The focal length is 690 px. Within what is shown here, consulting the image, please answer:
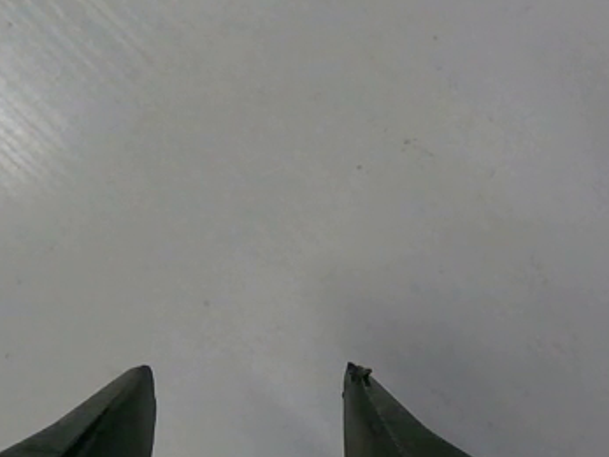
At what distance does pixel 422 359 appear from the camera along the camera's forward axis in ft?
0.810

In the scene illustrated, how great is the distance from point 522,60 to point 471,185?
42 millimetres

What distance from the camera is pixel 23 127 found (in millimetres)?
229

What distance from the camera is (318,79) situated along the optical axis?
231mm

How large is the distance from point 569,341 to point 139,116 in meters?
0.169

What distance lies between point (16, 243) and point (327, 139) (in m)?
0.112

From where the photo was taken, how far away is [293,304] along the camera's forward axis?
24.2 centimetres

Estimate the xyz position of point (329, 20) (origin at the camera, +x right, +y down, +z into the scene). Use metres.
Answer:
(0.007, -0.066, 0.228)

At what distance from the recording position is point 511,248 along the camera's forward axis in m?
0.242

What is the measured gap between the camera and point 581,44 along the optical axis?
0.763 ft

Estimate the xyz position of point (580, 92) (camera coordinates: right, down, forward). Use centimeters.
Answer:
(9.0, -4.4, 23.5)

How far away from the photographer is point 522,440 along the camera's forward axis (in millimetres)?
253

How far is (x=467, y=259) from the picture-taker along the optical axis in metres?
0.242

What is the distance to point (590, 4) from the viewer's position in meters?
0.231

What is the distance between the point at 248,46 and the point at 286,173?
0.042 m

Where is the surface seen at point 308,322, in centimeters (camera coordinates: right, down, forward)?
(0.1, 3.3, 24.3)

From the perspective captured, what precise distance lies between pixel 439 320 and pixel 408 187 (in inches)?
1.92

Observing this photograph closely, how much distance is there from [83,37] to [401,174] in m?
0.113
